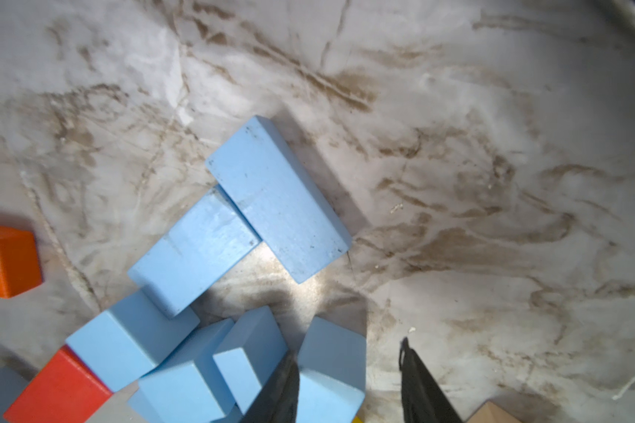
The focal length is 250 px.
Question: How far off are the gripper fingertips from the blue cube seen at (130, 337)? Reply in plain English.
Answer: Something like 3.6 inches.

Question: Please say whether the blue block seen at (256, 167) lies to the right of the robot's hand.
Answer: no

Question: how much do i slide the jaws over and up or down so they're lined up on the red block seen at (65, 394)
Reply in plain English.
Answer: Translate 5.1 inches left and 1.1 inches down.

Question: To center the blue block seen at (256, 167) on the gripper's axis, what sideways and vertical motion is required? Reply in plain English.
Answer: The gripper should go 1.5 inches left and 2.4 inches up.

